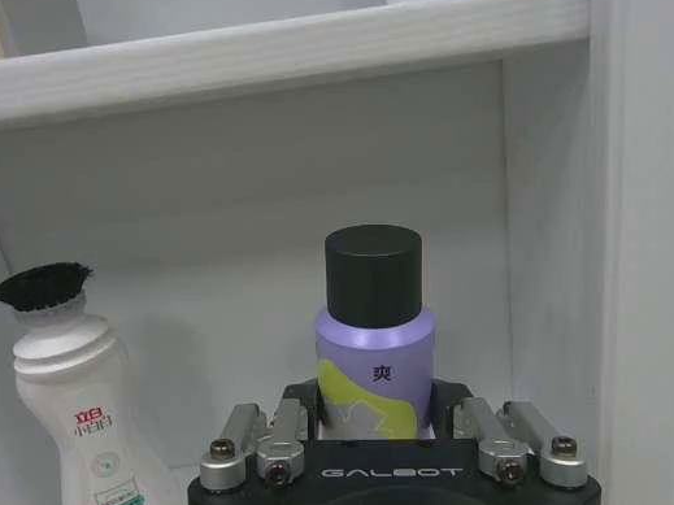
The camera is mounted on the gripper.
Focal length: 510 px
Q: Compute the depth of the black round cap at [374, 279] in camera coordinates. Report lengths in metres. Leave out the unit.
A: 0.171
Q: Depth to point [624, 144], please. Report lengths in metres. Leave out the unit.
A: 0.150
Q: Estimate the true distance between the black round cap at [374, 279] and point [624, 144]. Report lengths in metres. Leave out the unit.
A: 0.086
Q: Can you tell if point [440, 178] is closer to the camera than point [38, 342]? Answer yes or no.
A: no
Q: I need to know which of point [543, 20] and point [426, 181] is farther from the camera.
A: point [426, 181]
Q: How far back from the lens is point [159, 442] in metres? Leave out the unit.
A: 0.296
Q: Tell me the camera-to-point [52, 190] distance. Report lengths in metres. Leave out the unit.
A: 0.258
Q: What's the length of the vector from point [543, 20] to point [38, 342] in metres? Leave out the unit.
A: 0.218
